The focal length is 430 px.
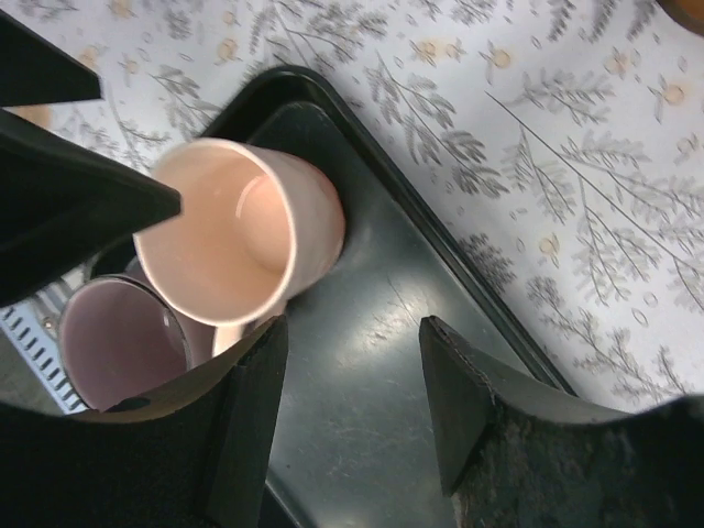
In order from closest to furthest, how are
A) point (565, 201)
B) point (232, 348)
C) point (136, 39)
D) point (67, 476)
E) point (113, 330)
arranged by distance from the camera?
point (67, 476) → point (232, 348) → point (565, 201) → point (113, 330) → point (136, 39)

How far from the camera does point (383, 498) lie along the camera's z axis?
0.301 metres

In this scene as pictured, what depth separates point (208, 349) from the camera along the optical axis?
23.5cm

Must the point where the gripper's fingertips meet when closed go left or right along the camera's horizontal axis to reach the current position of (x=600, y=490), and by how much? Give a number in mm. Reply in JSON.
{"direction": "right", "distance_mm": 27}

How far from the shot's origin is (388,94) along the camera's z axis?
25.5cm

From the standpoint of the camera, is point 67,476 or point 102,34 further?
point 102,34

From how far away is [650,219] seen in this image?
9.01 inches

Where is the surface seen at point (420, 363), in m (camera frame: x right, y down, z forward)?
(0.042, 0.061, 0.277)

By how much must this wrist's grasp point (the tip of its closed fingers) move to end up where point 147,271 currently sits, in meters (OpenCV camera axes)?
(-0.103, -0.017, 0.065)

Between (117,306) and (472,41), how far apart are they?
10.08 inches

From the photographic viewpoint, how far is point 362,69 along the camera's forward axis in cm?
25.7

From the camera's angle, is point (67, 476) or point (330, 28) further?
point (330, 28)

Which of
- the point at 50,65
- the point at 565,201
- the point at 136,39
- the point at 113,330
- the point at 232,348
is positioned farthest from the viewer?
the point at 136,39

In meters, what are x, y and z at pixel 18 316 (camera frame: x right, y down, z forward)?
(-0.292, 0.041, 0.368)

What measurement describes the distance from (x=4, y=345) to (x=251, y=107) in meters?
0.319

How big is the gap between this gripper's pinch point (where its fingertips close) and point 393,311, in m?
0.130

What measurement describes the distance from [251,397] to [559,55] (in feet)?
0.769

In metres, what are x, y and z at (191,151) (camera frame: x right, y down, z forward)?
(-0.075, -0.054, 0.197)

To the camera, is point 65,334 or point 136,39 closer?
point 65,334

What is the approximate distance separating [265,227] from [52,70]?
0.131 meters

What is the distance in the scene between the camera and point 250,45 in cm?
27.3

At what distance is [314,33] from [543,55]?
0.439 ft

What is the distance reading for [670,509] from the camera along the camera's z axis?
0.120 feet

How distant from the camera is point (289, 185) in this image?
0.639 ft

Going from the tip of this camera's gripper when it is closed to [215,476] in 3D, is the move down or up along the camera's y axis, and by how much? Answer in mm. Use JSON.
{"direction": "down", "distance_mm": 17}

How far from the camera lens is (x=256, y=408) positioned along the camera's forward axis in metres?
0.102

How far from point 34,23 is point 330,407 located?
35.4cm
